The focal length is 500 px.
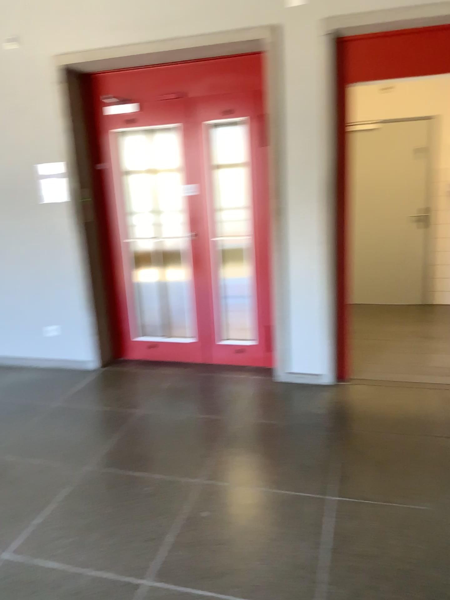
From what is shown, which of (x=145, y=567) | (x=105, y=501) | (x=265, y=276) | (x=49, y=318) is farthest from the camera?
(x=49, y=318)

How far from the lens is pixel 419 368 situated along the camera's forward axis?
3896 mm

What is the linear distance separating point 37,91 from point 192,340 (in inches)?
91.2

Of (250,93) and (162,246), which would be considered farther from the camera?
(162,246)

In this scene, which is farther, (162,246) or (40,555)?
(162,246)

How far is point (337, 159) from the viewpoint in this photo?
332 cm

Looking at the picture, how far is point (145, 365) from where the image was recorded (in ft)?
14.2

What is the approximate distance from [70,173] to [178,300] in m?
1.32

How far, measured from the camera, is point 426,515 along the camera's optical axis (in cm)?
224

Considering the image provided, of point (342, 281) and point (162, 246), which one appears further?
point (162, 246)

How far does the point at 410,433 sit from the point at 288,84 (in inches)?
92.3

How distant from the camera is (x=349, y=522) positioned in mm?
2223

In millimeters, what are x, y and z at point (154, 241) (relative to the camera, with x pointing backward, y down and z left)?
(-4141, -431, 575)

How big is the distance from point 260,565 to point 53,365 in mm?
2945

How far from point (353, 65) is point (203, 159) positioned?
1.24 m

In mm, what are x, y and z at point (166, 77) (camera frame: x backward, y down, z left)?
(-3791, -1641, 437)

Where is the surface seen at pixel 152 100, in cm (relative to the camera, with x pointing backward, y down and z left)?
(-386, -149, 55)

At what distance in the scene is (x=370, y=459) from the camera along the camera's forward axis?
8.83 ft

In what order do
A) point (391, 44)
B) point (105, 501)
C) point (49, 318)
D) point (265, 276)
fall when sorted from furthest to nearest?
1. point (49, 318)
2. point (265, 276)
3. point (391, 44)
4. point (105, 501)

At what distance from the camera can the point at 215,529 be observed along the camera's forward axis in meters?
2.22

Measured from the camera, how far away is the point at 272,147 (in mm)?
3539

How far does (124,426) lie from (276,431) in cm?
98

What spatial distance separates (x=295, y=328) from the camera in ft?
12.2
